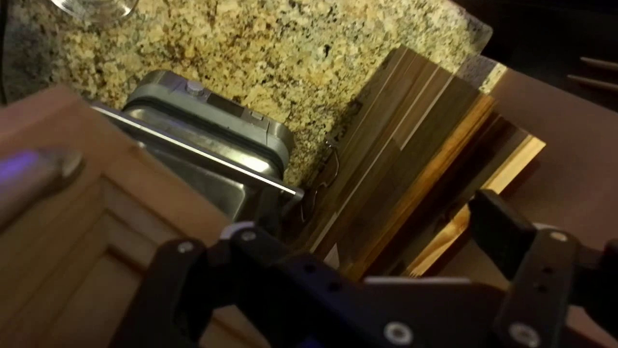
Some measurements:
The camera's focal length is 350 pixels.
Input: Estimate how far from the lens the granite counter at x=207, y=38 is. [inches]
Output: 24.5 in
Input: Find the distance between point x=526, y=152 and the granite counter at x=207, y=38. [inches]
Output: 20.6 in
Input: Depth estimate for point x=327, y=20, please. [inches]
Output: 24.2 in
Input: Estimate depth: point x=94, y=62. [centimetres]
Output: 63.5 cm
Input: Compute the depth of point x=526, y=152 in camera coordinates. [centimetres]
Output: 38.1 cm
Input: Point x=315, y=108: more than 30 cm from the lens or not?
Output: yes
